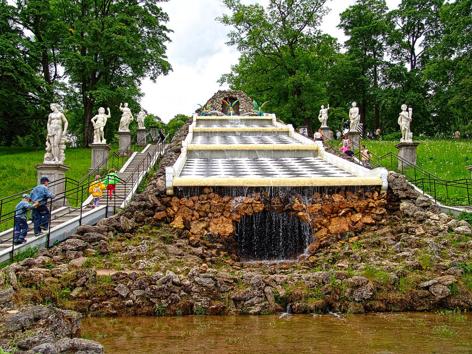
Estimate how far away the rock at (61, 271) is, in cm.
713.3
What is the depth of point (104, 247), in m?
8.406
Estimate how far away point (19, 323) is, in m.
5.062
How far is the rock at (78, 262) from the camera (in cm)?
767.2
